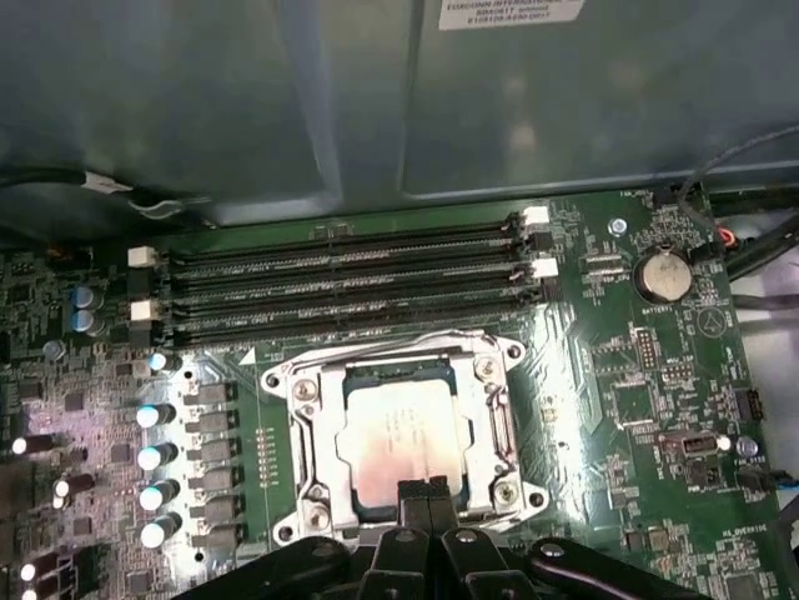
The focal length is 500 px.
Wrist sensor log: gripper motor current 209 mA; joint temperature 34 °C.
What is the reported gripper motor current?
209 mA
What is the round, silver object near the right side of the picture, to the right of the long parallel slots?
It is a coin cell battery.
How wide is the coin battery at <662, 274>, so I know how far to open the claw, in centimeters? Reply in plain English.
Looks like 2.4 cm.
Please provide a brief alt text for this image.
A black robotic gripper is positioned over a processor socket on a green motherboard.
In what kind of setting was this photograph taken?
Inside an open computer chassis
